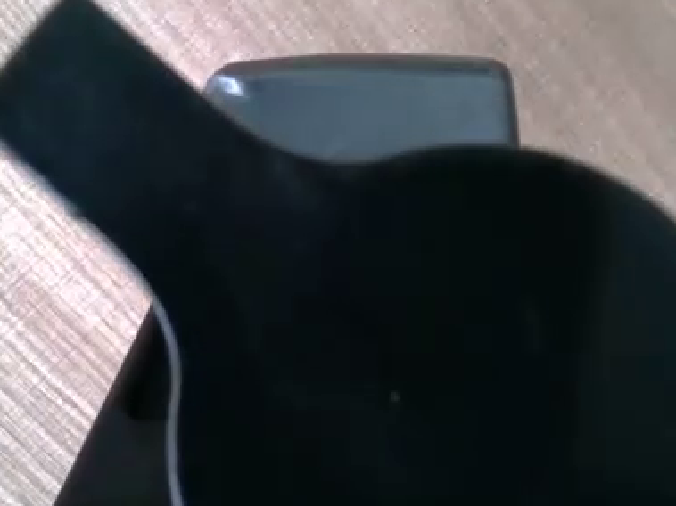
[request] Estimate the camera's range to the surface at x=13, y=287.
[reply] 6.6in
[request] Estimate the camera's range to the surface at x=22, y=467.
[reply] 6.6in
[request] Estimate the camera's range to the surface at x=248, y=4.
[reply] 7.5in
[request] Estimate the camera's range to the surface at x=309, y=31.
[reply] 7.8in
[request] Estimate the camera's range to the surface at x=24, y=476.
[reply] 6.6in
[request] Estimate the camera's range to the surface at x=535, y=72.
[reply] 8.8in
